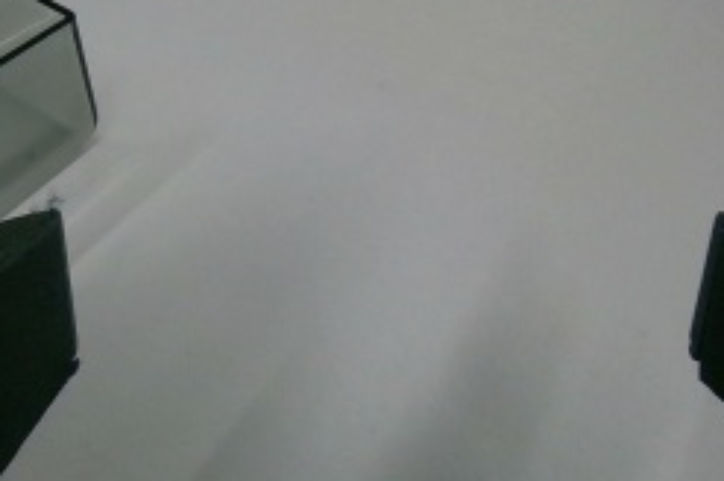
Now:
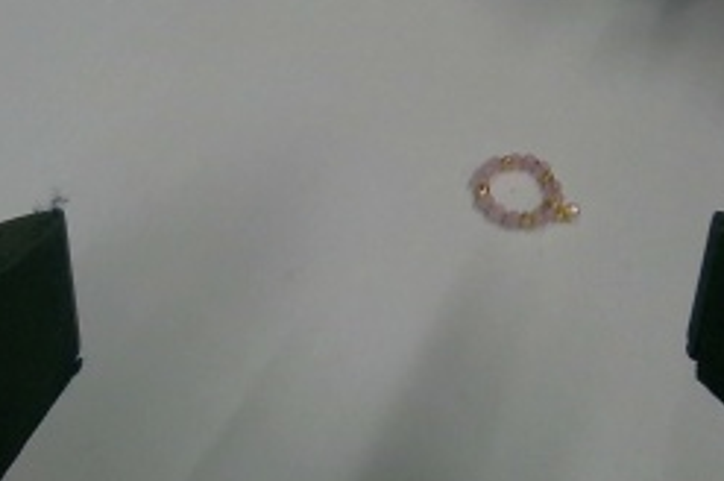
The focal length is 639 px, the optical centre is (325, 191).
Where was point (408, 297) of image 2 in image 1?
[478, 109]
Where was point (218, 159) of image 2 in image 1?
[321, 11]
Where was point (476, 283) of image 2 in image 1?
[534, 103]
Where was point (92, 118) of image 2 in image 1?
out of view
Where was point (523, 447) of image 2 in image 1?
[570, 209]
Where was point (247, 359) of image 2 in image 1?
[349, 139]
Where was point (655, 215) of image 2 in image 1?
[691, 68]
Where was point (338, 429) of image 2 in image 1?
[421, 187]
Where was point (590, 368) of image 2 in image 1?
[629, 164]
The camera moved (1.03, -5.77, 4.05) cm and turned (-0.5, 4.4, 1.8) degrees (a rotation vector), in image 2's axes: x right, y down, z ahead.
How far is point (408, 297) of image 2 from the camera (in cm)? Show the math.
Match in image 1: (478, 109)
Lens distortion: small
Corrected for the turn = (478, 109) rotated by (0.5, -4.4, -1.8) degrees = (424, 101)
Disparity in y = 101 − 297 = -196 px
Pixels from centre = 101 − 191 = -90 px
Depth = (focal length × move down − pixels from centre × move ahead) / disparity = (639 × (-5.77) − (-90) × 4.05) / (-196) = (-3687.03 − (-364.5)) / (-196) = -3322.53 / (-196) = 17.0 cm
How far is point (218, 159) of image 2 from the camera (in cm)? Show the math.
Match in image 1: (321, 11)
Lens distortion: small
Corrected for the turn = (321, 11) rotated by (0.5, -4.4, -1.8) degrees = (266, 5)
Disparity in y = 5 − 159 = -154 px
Pixels from centre = 5 − 191 = -186 px
Depth = (focal length × move down − pixels from centre × move ahead) / disparity = (639 × (-5.77) − (-186) × 4.05) / (-154) = (-3687.03 − (-753.3)) / (-154) = -2933.73 / (-154) = 19.1 cm
